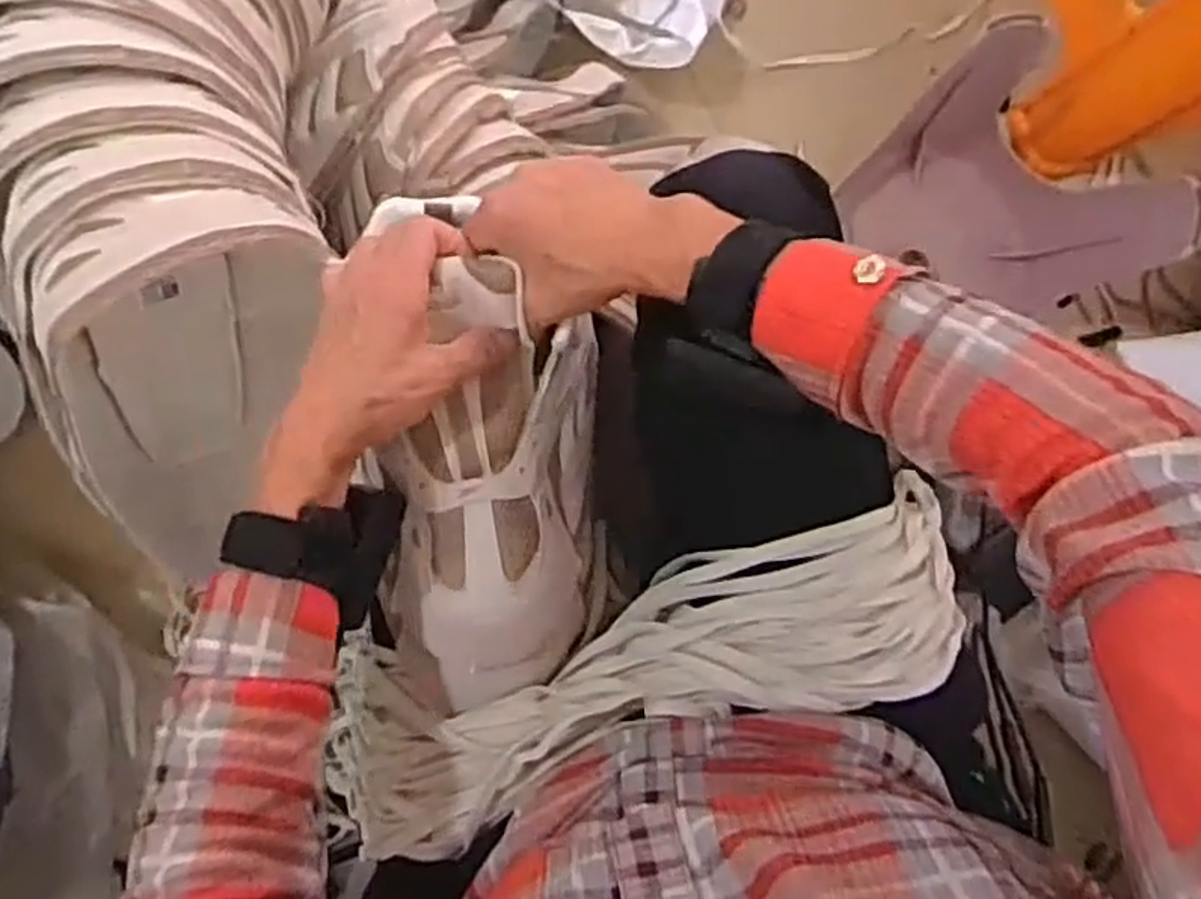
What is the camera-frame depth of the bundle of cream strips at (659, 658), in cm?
50.5
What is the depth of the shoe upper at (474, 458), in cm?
50.1
